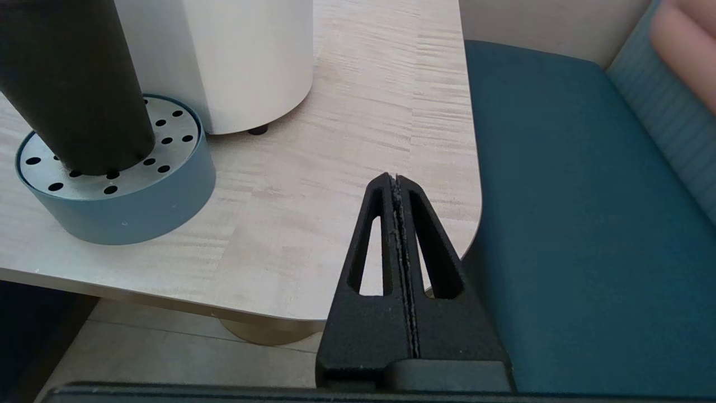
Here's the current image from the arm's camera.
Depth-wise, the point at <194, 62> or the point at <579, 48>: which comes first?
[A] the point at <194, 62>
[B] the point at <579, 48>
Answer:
[A] the point at <194, 62>
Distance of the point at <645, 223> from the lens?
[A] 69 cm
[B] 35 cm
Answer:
[A] 69 cm
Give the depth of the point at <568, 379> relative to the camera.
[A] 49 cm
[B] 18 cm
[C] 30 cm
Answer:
[A] 49 cm
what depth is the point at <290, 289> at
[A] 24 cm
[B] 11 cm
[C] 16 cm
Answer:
[A] 24 cm
